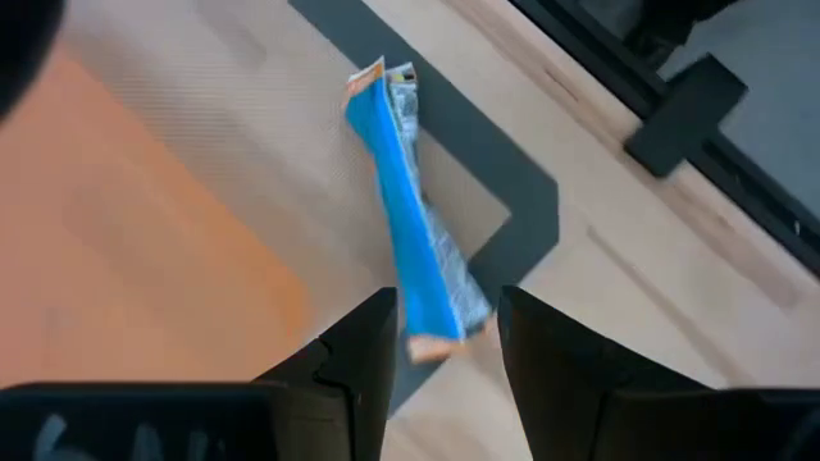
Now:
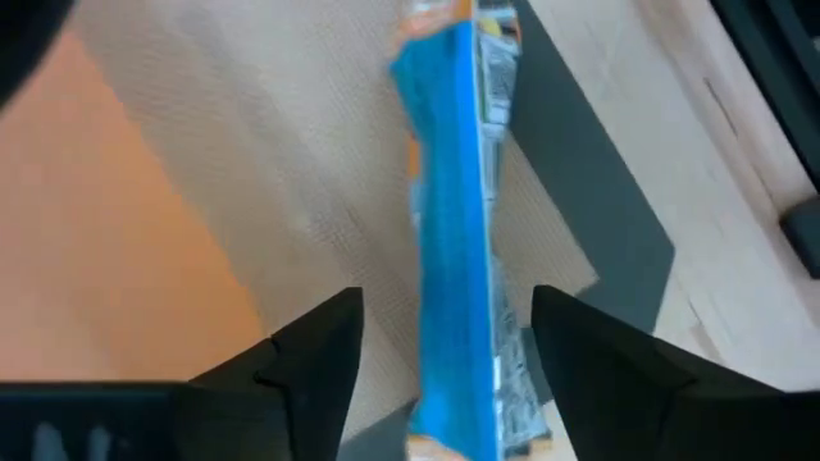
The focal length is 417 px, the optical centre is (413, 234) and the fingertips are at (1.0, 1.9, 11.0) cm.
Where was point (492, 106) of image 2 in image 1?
[403, 121]
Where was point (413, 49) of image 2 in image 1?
[354, 101]
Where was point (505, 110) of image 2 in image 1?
[414, 122]
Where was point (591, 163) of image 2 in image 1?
[484, 139]
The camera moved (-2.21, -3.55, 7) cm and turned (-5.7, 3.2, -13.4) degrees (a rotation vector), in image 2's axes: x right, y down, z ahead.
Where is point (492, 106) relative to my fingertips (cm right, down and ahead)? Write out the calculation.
In image 1: (403, 121)
Lens distortion: small
Without the rotation = (403, 121) rotated by (5.7, -3.2, 13.4) degrees = (411, 73)
Parallax in x = 411 − 492 = -81 px
Pixels from centre = 411 − 413 = -2 px
Depth = (focal length × move right − pixels from centre × move ahead) / parallax = (417 × (-2.21) − (-2) × 7) / (-81) = (-921.57 − (-14)) / (-81) = -907.57 / (-81) = 11.2 cm
Right of the camera = (x − centre x) × depth / focal length = (492 − 413) × 11.2 / 417 = 2.1 cm
Down from the camera = (y − centre y) × depth / focal length = (106 − 234) × 11.2 / 417 = -3.4 cm
From the fingertips = (right, down, depth) − fingertips = (2.1, -3.4, 11.2) − (1.0, 1.9, 11.0) = (1.1, -5.3, 0.2) cm
Would closing now pinch that exact spot? no
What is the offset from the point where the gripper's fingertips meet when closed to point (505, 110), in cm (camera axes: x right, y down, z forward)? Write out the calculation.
In image 1: (414, 122)
Lens distortion: small
Without the rotation = (414, 122) rotated by (5.7, -3.2, 13.4) degrees = (422, 77)
Parallax in x = 422 − 505 = -83 px
Pixels from centre = 422 − 413 = 9 px
Depth = (focal length × move right − pixels from centre × move ahead) / parallax = (417 × (-2.21) − 9 × 7) / (-83) = (-921.57 − 63) / (-83) = -984.57 / (-83) = 11.9 cm
Right of the camera = (x − centre x) × depth / focal length = (505 − 413) × 11.9 / 417 = 2.6 cm
Down from the camera = (y − centre y) × depth / focal length = (110 − 234) × 11.9 / 417 = -3.5 cm
From the fingertips = (right, down, depth) − fingertips = (2.6, -3.5, 11.9) − (1.0, 1.9, 11.0) = (1.6, -5.4, 0.9) cm
Would closing now pinch that exact spot? no
